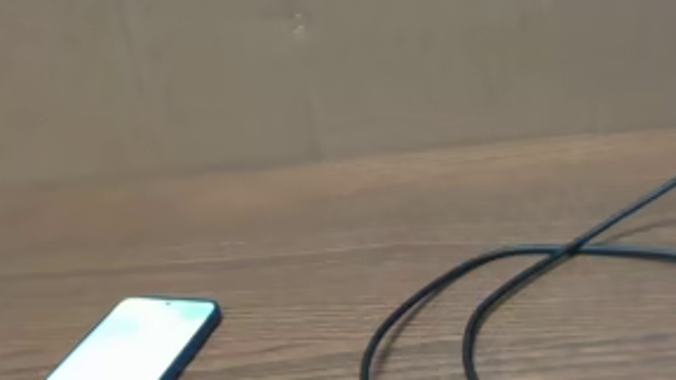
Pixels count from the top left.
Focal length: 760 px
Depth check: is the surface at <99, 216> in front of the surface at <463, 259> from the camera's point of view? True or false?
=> false
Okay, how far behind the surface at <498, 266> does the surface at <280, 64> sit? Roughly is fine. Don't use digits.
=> seventeen centimetres
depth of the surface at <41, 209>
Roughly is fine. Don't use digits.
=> sixty-eight centimetres
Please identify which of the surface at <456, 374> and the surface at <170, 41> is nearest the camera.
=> the surface at <456, 374>
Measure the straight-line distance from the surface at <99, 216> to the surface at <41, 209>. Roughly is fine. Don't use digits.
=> eight centimetres
